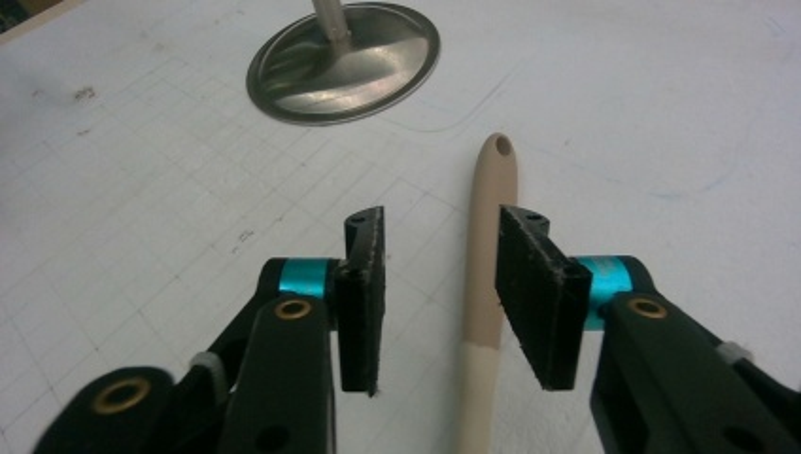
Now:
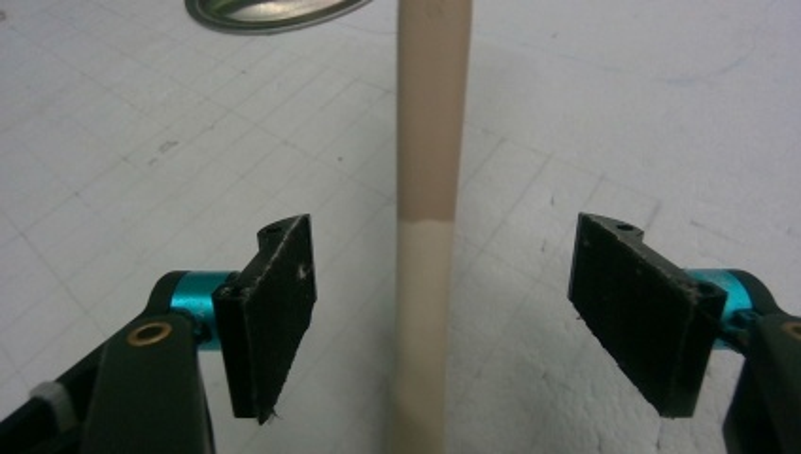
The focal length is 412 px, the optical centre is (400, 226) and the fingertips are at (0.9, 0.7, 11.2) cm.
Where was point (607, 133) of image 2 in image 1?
[606, 245]
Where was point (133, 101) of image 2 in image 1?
[212, 188]
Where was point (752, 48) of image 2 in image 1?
[733, 166]
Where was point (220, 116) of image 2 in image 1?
[286, 208]
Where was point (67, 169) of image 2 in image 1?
[166, 252]
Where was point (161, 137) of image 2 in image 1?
[239, 226]
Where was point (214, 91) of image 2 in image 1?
[279, 183]
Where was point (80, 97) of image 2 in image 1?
[167, 181]
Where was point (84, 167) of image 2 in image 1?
[179, 251]
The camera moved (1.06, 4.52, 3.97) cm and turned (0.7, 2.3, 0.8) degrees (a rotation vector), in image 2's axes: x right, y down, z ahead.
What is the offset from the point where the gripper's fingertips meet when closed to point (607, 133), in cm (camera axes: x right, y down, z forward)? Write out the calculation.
Match in image 1: (606, 245)
Lens distortion: small
Without the rotation = (606, 245) rotated by (-0.7, -2.3, -0.8) degrees = (586, 247)
Disparity in y = 247 - 133 = 114 px
Pixels from centre = 247 - 226 = 21 px
Depth = (focal length * move down - pixels from centre * move ahead) / disparity = (412 * 4.52 - 21 * 3.97) / 114 = (1862.24 - 83.37) / 114 = 1778.87 / 114 = 15.6 cm
Right of the camera = (x - centre x) * depth / focal length = (607 - 400) * 15.6 / 412 = 7.8 cm
Down from the camera = (y - centre y) * depth / focal length = (133 - 226) * 15.6 / 412 = -3.5 cm
Offset = (right, down, depth) - fingertips = (7.8, -3.5, 15.6) - (0.9, 0.7, 11.2) = (6.9, -4.2, 4.4) cm
Between the fingers? no
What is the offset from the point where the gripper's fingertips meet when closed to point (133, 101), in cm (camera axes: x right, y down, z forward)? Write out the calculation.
Match in image 1: (212, 188)
Lens distortion: small
Without the rotation = (212, 188) rotated by (-0.7, -2.3, -0.8) degrees = (191, 195)
Disparity in y = 195 - 101 = 94 px
Pixels from centre = 195 - 226 = -31 px
Depth = (focal length * move down - pixels from centre * move ahead) / disparity = (412 * 4.52 - (-31) * 3.97) / 94 = (1862.24 - (-123.07)) / 94 = 1985.31 / 94 = 21.1 cm
Right of the camera: about -13.8 cm
Down from the camera: about -6.5 cm
Offset = (right, down, depth) - fingertips = (-13.8, -6.5, 21.1) - (0.9, 0.7, 11.2) = (-14.7, -7.2, 9.9) cm
Between the fingers? no
